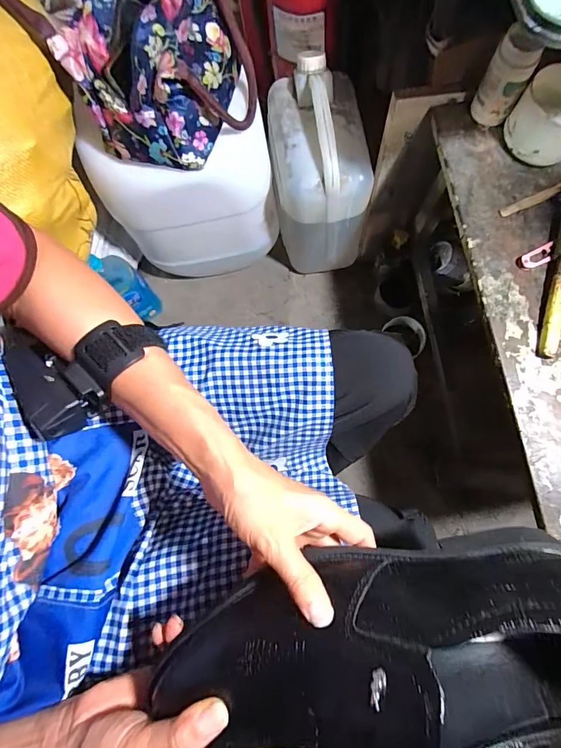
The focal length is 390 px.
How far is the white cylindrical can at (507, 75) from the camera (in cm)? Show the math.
Edge pixels: (529, 32), (482, 126)
Actual span ≈ 12.6 cm
Span in pixels = √((529 - 482)² + (126 - 32)²) = 105 px
Depth = focal length · actual span / span in pixels = 390 · 12.6 / 105 = 46.8 cm
